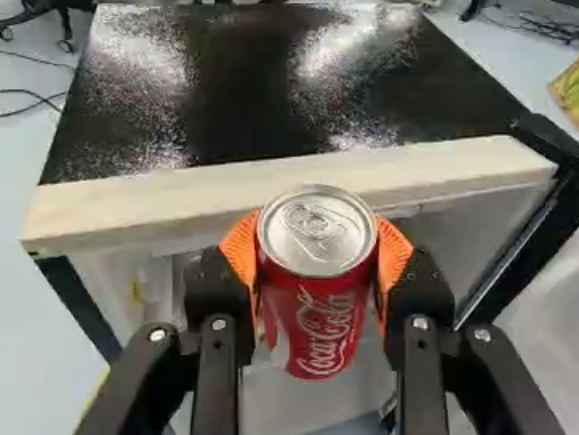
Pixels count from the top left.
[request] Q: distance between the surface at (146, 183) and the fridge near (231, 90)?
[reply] 14.8 cm
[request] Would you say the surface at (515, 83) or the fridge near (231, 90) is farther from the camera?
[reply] the surface at (515, 83)
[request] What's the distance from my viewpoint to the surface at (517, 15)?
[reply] 270.3 cm
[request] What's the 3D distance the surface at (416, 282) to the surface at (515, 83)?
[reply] 242.2 cm
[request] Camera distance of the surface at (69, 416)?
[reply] 88.8 cm
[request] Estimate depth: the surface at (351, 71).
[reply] 43.1 cm
